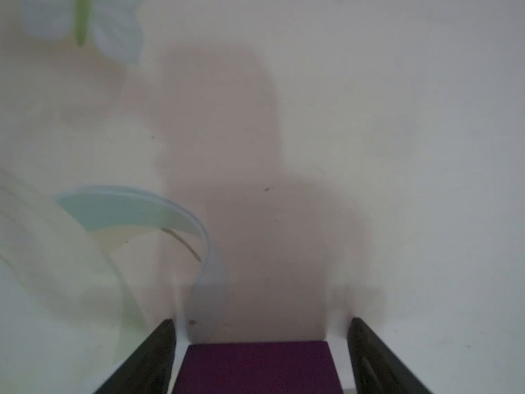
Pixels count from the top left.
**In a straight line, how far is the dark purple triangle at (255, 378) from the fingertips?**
Around 1.6 centimetres, I'd say.

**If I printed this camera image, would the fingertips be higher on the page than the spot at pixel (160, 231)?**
No.

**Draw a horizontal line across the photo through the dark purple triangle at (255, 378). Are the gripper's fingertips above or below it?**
In the photo, the gripper's fingertips are above the dark purple triangle at (255, 378).

